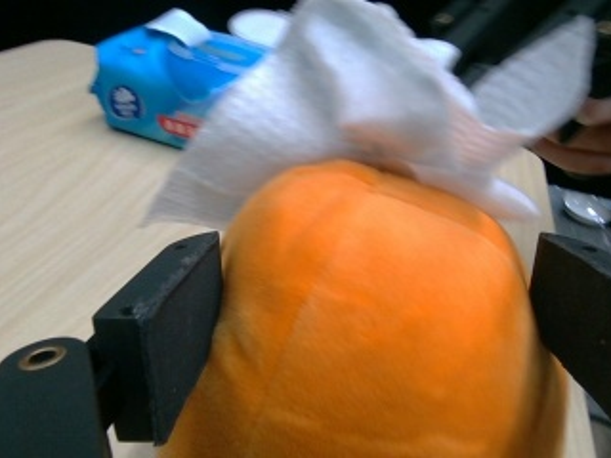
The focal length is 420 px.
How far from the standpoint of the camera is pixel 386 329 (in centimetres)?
7.6

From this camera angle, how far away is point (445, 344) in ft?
0.247

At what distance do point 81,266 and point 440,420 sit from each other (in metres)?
0.236

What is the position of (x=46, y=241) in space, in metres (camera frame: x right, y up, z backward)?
(-0.157, -0.008, -0.266)

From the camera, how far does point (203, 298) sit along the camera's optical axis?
0.083 meters

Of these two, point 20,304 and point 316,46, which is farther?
point 20,304

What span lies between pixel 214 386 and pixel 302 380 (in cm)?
1.9

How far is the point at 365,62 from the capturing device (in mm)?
104

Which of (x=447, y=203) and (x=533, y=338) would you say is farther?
(x=447, y=203)

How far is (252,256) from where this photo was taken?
0.089 m

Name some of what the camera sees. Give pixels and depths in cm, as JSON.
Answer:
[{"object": "orange plush fruit", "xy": [365, 315], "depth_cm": 7.7}]

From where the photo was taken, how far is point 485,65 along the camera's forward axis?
0.462 ft

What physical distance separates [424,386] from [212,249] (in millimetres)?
50

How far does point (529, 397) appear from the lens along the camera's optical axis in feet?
0.265

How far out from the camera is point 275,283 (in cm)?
8.3

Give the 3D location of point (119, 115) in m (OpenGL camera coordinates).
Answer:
(-0.153, 0.094, -0.357)

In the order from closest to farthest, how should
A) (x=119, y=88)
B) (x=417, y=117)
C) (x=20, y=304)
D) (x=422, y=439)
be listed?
(x=422, y=439), (x=417, y=117), (x=20, y=304), (x=119, y=88)
